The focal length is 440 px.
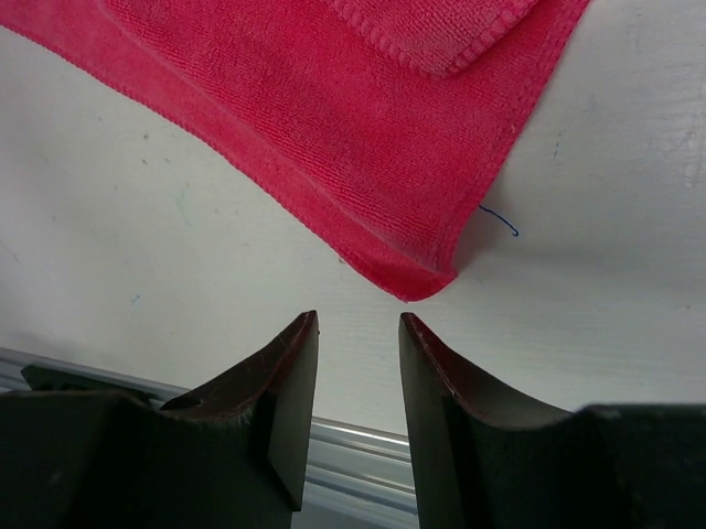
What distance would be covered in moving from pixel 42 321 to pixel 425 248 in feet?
1.338

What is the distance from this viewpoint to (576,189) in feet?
0.484

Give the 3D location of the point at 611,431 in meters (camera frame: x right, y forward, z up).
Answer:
(0.019, 0.032, -0.012)

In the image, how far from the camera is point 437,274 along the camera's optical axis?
171mm

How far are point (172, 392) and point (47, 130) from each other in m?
0.208

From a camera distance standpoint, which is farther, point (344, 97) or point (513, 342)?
point (513, 342)

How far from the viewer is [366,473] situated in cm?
28.1

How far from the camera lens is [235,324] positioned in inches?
10.63

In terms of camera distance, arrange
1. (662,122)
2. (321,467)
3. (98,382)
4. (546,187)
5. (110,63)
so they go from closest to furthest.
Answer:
(662,122)
(546,187)
(110,63)
(321,467)
(98,382)

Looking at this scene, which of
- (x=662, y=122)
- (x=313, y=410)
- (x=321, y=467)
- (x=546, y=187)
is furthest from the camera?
(x=321, y=467)

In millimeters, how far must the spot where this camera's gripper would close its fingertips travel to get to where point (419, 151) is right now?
68

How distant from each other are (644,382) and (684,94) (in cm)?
10.9

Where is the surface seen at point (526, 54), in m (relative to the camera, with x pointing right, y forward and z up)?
(0.051, 0.133, 0.067)

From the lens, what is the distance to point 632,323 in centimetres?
16.2

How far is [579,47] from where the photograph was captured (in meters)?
0.128

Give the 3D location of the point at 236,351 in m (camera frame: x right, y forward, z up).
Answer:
(-0.082, 0.283, -0.052)

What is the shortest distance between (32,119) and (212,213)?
0.453 feet

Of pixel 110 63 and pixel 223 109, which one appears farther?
pixel 110 63

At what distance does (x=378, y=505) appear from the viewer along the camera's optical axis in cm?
28.7

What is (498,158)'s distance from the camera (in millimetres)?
152

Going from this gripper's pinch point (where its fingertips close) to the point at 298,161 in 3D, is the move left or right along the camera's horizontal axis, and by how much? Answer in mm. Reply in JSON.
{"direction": "left", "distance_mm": 23}

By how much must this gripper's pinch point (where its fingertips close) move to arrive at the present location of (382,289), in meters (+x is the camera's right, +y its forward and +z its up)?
(0.011, 0.055, 0.009)

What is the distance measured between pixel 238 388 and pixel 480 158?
0.115 metres

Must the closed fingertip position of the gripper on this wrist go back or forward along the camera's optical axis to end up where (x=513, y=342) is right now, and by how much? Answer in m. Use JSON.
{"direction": "forward", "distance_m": 0.039}

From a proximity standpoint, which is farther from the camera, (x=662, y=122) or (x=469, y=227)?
(x=469, y=227)

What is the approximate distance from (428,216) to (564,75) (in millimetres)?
61

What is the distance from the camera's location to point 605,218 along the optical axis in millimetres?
148
